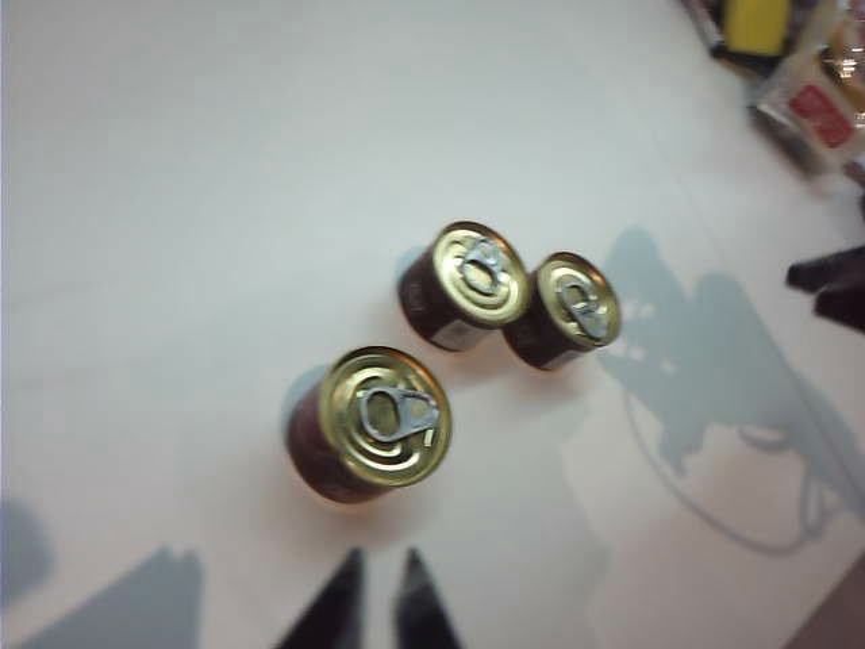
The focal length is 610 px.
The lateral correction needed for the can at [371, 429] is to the left.
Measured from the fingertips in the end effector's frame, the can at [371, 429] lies 18 mm left, 59 mm down and 108 mm forward.
